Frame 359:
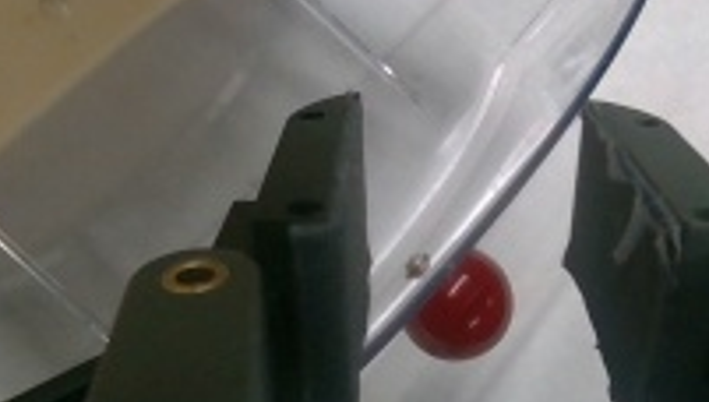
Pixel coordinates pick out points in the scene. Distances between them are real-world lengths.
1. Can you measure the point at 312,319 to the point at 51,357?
about 3.4in
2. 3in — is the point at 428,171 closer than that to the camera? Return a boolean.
false
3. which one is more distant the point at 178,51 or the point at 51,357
the point at 178,51
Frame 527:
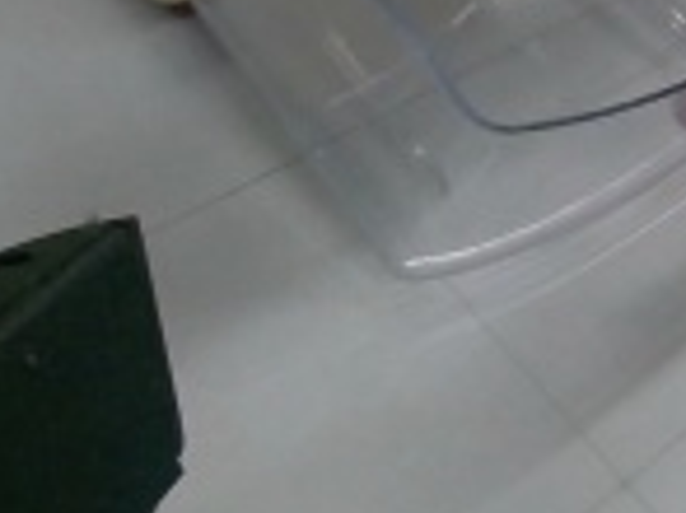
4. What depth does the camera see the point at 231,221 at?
about 8.1in
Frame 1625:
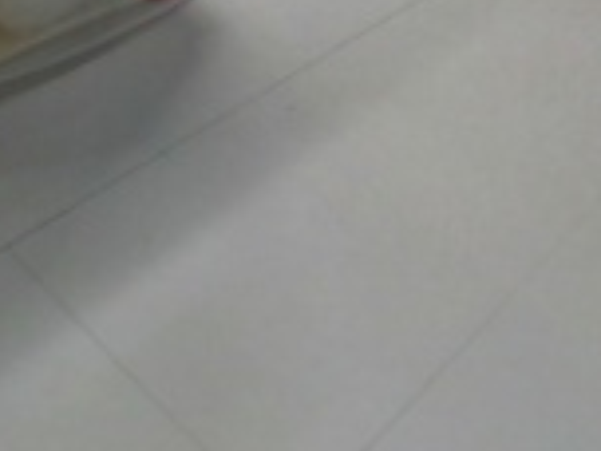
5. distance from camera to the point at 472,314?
about 9.0in
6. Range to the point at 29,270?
about 7.7in
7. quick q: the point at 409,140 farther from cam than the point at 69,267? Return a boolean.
true
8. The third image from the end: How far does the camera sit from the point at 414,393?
about 5.9in
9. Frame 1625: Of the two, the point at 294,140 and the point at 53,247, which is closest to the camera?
the point at 53,247
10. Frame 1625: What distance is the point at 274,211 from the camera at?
about 9.0in
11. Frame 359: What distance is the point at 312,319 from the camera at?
about 3.3in
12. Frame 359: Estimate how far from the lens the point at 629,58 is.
about 7.2in
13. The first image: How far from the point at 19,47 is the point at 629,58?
about 5.3in
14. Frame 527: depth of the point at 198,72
about 8.9in
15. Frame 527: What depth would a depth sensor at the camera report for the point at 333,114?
about 8.7in
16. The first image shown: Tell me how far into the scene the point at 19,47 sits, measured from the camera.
about 6.1in
